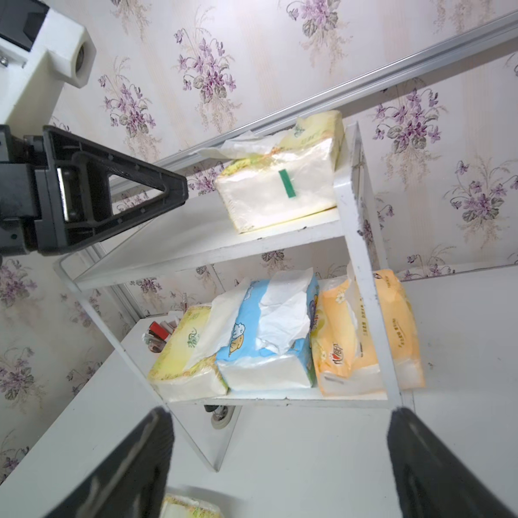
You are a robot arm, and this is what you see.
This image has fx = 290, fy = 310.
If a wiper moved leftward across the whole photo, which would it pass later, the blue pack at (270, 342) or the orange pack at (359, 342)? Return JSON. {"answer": "the blue pack"}
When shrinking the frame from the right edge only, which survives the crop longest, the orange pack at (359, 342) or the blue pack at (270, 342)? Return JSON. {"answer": "the blue pack"}
